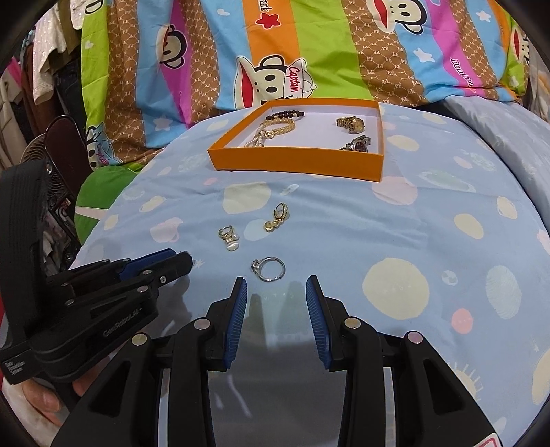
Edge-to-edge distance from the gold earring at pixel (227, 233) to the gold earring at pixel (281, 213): 2.4 cm
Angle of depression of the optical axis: 46 degrees
